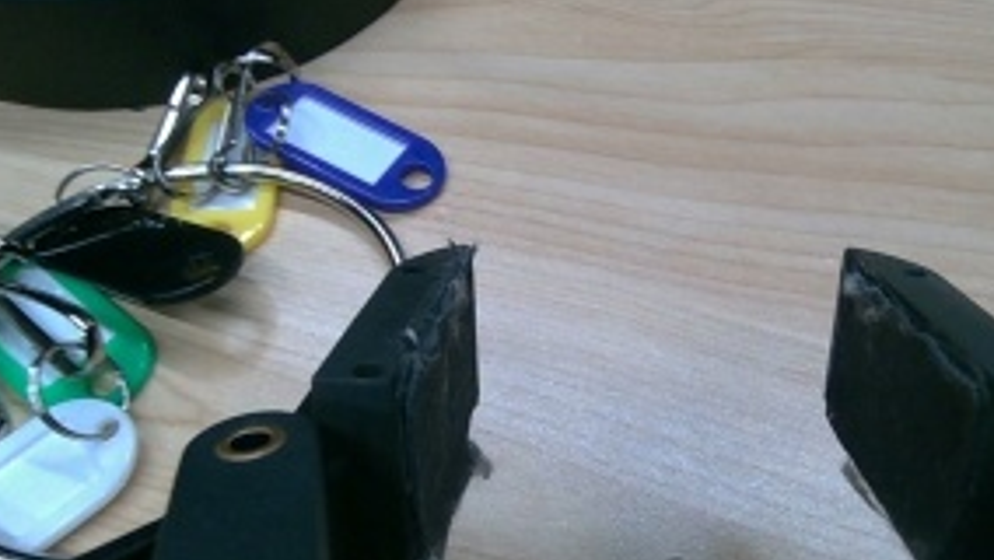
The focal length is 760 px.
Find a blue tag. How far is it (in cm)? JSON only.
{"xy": [330, 138], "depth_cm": 16.9}
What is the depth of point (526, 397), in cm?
13.9
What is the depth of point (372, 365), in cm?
7.2
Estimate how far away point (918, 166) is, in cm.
17.6
